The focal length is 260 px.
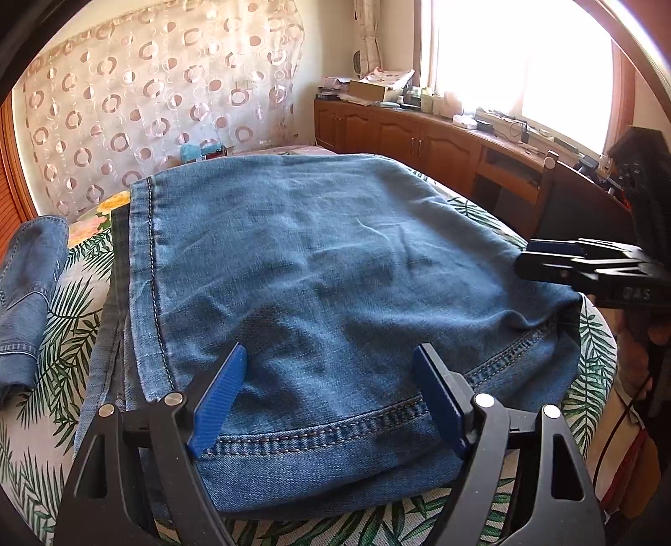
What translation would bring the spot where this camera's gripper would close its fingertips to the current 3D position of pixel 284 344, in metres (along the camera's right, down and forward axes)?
(-0.022, -0.004, -0.004)

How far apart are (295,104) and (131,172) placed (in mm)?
1344

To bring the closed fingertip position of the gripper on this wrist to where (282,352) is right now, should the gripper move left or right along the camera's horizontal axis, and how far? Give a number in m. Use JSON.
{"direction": "left", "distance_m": 0.022}

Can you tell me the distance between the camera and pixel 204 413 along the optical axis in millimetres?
67

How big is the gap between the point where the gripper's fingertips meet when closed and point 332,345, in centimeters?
0.4

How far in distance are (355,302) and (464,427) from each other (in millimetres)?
99

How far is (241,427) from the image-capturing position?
9.4 cm

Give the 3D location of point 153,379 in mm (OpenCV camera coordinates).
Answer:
(-85, 46, 98)

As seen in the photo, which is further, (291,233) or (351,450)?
(291,233)

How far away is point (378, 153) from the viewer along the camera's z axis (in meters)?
1.50

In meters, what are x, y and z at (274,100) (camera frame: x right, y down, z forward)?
(-0.404, -1.372, 1.578)

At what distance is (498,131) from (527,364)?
1550 millimetres

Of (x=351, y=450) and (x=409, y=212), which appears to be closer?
(x=351, y=450)

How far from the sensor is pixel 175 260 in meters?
0.15

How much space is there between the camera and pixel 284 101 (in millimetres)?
1624

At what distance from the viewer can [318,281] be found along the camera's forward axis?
15.5cm

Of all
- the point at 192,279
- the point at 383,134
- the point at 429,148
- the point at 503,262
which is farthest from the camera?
the point at 383,134

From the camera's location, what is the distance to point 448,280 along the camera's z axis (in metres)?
0.17

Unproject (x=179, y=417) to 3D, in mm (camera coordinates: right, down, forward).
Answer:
(-46, 41, 62)

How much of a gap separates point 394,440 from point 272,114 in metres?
2.10

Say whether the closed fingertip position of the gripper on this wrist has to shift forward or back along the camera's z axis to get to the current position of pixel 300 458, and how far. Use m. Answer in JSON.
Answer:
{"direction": "back", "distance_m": 0.042}

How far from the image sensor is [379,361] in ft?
0.42

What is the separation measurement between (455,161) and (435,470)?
53.24 inches

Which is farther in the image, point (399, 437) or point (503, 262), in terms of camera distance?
point (503, 262)

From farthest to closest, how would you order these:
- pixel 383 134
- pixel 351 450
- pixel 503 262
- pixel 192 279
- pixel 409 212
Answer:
pixel 383 134 > pixel 409 212 > pixel 503 262 > pixel 192 279 > pixel 351 450

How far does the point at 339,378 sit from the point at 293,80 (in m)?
2.15

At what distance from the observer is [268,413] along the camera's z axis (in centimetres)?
10.2
